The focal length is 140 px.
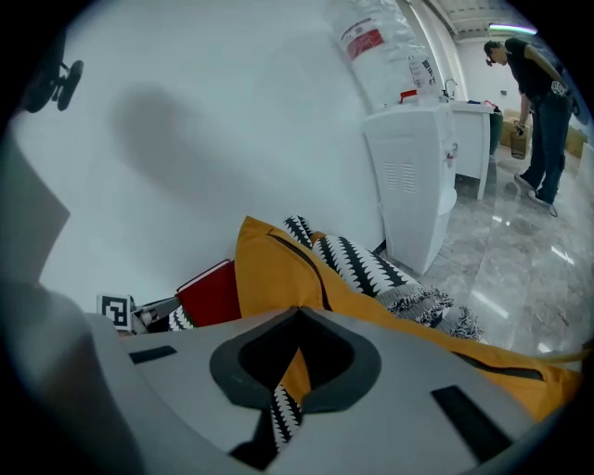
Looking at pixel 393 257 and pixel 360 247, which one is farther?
pixel 393 257

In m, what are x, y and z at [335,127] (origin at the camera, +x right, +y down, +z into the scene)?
(0.139, -0.423, 0.440)

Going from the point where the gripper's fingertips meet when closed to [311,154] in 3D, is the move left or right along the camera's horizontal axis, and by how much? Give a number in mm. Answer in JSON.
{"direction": "right", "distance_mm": 52}

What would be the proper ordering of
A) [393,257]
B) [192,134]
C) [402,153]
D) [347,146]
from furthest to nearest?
[393,257]
[347,146]
[402,153]
[192,134]

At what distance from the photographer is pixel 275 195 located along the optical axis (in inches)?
18.07

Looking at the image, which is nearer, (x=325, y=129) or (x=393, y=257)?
(x=325, y=129)

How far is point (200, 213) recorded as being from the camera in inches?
14.94

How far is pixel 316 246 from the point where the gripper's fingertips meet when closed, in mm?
380

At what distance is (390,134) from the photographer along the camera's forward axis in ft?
1.250

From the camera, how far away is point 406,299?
0.733 ft

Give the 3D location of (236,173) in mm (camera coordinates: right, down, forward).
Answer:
(-189, -197, 381)

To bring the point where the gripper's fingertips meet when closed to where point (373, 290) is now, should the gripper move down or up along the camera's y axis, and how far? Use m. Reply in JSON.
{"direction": "down", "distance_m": 0.063}

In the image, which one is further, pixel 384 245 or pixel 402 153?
pixel 384 245

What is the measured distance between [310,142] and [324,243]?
0.357 m

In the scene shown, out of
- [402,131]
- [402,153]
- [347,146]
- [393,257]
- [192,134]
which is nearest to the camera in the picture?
[192,134]

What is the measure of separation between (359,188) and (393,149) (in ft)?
0.737

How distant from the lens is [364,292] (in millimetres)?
293

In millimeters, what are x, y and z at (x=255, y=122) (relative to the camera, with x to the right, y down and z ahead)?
(-129, -349, 340)

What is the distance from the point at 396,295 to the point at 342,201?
1.457 feet

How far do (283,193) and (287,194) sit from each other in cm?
1.4

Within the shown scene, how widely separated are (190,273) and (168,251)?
110 mm

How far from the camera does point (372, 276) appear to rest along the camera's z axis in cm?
30.0

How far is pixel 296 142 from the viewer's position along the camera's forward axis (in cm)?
41.3

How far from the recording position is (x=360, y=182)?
1.924 ft

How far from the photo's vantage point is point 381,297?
0.261 metres

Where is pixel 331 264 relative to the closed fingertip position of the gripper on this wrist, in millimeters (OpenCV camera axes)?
(101, 21, 283)

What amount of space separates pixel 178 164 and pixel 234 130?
7.42 inches
